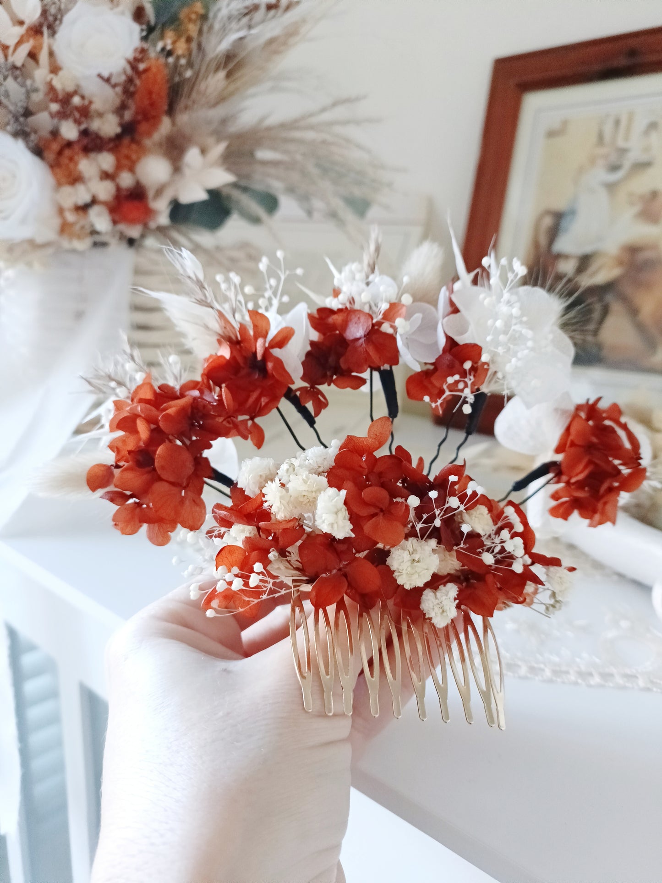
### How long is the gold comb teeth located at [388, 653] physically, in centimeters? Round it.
Around 6 centimeters, longest side.

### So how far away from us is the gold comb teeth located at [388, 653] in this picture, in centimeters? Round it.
It's about 20 centimeters away.

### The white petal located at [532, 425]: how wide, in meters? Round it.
That'd be about 0.03 meters.

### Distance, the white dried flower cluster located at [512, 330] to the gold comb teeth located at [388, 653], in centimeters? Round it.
Approximately 10 centimeters.

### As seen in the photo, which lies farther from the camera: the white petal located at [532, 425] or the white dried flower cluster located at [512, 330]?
The white petal, by depth.

